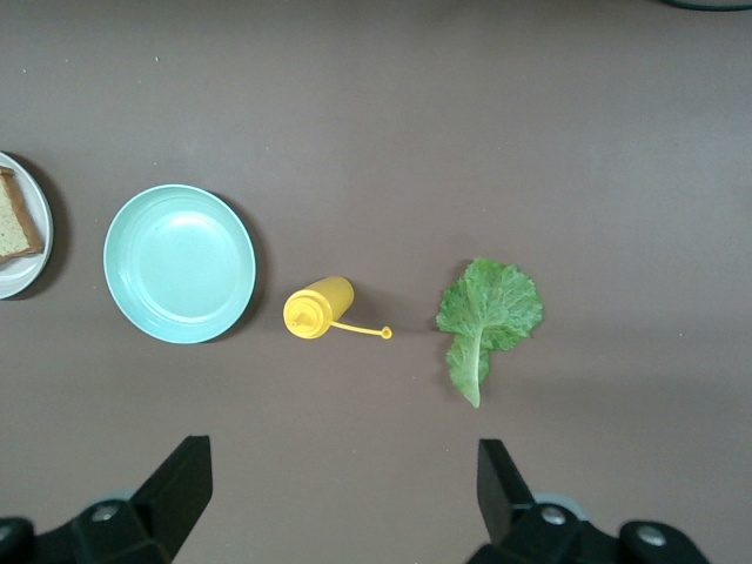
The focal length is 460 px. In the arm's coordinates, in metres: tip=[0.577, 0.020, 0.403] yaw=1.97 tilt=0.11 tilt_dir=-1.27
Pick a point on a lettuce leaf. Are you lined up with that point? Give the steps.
Lettuce leaf: at (491, 308)
Spot straight below the gripper: (403, 297)
Offset right in the image ~ 0.105 m
Offset up in the image ~ -0.010 m
Image right, in the arm's axes = (cos(yaw), sin(yaw)) = (cos(1.97), sin(1.97)) = (-0.389, 0.921)
Image up, in the arm's axes = (-sin(yaw), cos(yaw)) = (-0.921, -0.389)
Move = offset right * image right + offset up * image up = 0.105 * (-0.389, 0.921) + (-0.010) * (-0.921, -0.389) = (-0.032, 0.101) m
Goal = tip + move = (0.577, 0.020) + (-0.032, 0.101) = (0.545, 0.121) m
Length of the move = sqrt((-0.032)**2 + 0.101**2) = 0.106 m
Lined up (within 0.02 m)? 0.106 >= 0.02, so no
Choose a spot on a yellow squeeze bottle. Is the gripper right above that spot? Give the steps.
Yellow squeeze bottle: at (314, 310)
Spot straight below the gripper: (403, 297)
Offset right in the image ~ -0.075 m
Offset up in the image ~ 0.009 m (measured parallel to the ground, though from here the point appears below the landing spot)
Image right, in the arm's axes = (cos(yaw), sin(yaw)) = (cos(1.97), sin(1.97)) = (-0.389, 0.921)
Image up, in the arm's axes = (-sin(yaw), cos(yaw)) = (-0.921, -0.389)
Move = offset right * image right + offset up * image up = -0.075 * (-0.389, 0.921) + 0.009 * (-0.921, -0.389) = (0.021, -0.073) m
Goal = tip + move = (0.577, 0.020) + (0.021, -0.073) = (0.598, -0.053) m
Length of the move = sqrt(0.021**2 + (-0.073)**2) = 0.076 m
Lined up (within 0.02 m)? 0.076 >= 0.02, so no
